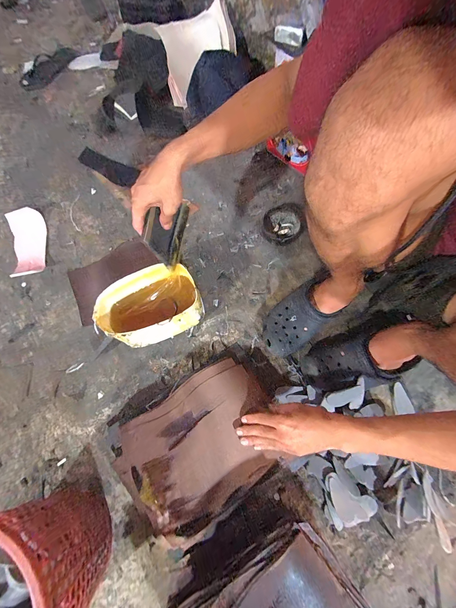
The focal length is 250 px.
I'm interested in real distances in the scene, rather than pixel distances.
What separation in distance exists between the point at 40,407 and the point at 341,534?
66.8 cm

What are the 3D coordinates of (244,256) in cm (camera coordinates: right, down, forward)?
(4.3, -12.6, 65.3)

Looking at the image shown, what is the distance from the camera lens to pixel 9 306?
0.630m

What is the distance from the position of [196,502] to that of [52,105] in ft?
4.421

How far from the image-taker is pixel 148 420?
487mm

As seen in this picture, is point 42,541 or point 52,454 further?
point 52,454

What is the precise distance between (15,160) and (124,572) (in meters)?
1.108

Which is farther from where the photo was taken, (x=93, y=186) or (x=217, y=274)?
(x=93, y=186)

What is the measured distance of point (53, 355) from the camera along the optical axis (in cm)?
59.1

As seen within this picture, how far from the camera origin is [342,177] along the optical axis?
0.602 ft

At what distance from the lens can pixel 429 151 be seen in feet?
0.503

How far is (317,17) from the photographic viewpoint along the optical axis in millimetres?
479

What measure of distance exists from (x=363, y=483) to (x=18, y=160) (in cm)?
125.1

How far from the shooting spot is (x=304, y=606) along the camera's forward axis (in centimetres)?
32.4

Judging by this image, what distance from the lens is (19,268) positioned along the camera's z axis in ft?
2.074

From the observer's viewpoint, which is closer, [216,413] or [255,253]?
[216,413]

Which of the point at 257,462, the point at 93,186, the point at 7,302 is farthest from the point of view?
the point at 93,186

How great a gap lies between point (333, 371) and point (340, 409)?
0.240 feet

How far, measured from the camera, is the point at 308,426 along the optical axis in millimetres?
395

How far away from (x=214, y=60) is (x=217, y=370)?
898mm

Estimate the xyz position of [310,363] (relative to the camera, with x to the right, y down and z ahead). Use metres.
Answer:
(0.176, 0.125, 0.525)

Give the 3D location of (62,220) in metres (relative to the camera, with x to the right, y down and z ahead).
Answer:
(-0.475, -0.239, 0.710)

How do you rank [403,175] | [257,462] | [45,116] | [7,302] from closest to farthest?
[403,175], [257,462], [7,302], [45,116]
